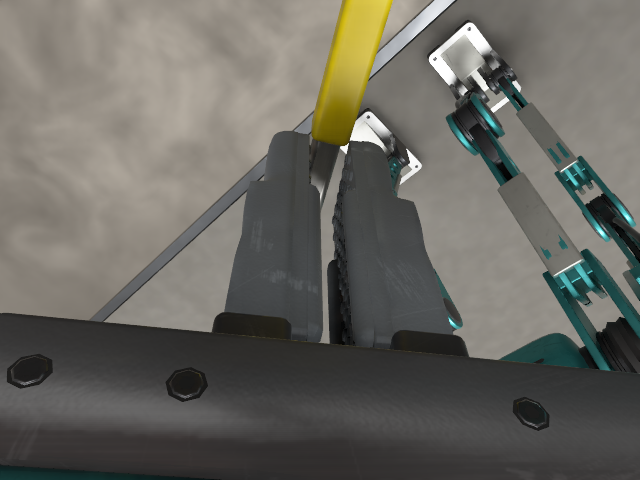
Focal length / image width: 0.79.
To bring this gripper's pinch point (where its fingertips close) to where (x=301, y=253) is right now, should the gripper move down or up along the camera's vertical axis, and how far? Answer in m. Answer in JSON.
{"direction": "down", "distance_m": 0.021}

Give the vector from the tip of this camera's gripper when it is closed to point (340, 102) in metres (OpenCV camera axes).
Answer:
(0.005, -0.018, -0.018)

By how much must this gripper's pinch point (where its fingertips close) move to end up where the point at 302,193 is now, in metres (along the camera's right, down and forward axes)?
(-0.005, 0.008, -0.035)

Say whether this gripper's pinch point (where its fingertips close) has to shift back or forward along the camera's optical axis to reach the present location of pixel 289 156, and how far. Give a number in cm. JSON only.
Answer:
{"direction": "back", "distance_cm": 2.3}

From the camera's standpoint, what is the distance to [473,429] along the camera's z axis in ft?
0.20

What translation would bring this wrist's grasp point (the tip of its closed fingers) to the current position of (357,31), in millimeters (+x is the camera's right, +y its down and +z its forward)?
(8, -32, -29)

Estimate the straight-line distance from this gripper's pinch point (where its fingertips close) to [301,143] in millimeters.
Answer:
18

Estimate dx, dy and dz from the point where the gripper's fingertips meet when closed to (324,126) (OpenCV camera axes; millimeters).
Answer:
(1, -12, -14)

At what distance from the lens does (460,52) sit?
108.0 centimetres

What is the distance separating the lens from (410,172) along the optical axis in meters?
1.27

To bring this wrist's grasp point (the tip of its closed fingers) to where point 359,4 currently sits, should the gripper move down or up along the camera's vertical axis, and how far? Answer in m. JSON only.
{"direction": "up", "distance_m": 0.037}

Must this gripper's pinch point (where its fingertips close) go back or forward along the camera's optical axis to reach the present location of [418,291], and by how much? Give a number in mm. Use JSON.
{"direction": "back", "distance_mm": 57}

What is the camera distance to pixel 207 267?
1.48 m

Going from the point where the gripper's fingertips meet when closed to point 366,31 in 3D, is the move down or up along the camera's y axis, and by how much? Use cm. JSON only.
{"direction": "up", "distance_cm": 3.2}

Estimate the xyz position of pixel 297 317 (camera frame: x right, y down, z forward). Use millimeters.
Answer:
(-4, 13, 86)

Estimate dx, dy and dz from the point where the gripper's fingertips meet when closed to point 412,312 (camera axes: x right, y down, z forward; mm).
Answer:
(16, 31, -62)

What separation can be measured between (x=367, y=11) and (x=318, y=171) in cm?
4.7

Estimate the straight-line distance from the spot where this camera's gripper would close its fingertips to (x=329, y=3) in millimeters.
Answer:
146
